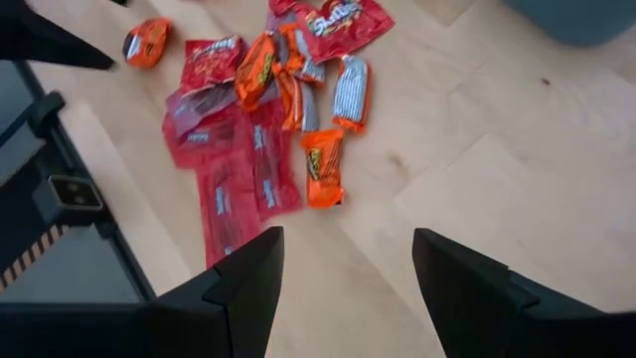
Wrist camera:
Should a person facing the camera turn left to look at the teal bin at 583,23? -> yes
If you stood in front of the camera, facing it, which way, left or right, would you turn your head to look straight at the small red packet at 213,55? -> right
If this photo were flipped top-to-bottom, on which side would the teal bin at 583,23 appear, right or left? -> right
